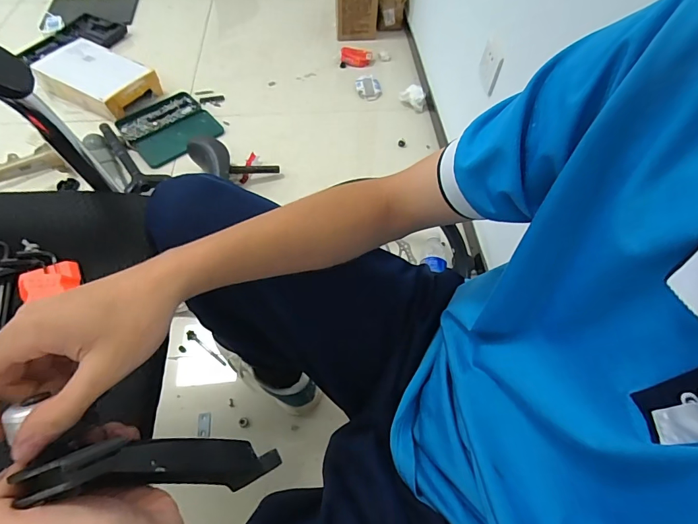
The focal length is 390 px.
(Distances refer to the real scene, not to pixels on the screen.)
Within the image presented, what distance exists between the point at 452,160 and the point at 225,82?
1.25m

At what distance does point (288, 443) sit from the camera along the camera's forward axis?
28.93 inches

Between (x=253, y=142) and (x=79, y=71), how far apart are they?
0.69 meters

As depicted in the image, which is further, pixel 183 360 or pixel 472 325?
pixel 183 360

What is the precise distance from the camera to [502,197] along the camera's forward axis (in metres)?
0.29

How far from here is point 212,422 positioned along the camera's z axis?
2.482 feet

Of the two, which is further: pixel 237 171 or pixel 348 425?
pixel 237 171

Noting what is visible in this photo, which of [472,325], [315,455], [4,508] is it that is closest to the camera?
[4,508]

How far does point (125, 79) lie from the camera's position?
136.7 cm

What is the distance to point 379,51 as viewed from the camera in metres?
1.42

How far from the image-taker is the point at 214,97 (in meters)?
1.30

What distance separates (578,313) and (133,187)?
1.05 metres

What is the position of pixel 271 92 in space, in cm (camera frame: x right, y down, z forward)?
(-26.5, -57.9, 132.5)

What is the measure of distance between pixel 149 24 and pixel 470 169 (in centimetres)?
173.0

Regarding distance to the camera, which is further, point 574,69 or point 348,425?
point 348,425

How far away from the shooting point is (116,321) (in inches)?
9.57

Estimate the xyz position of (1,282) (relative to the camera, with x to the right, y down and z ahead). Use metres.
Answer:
(-0.361, 0.021, 0.402)

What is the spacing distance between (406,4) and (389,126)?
591 millimetres

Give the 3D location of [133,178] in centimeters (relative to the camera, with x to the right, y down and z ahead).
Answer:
(-56.9, -22.0, 102.4)

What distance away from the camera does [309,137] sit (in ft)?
3.90

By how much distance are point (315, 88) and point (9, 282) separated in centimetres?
113.4

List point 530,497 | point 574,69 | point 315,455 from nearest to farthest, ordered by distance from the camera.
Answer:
point 574,69 < point 530,497 < point 315,455

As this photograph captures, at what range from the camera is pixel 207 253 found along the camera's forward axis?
28.7cm
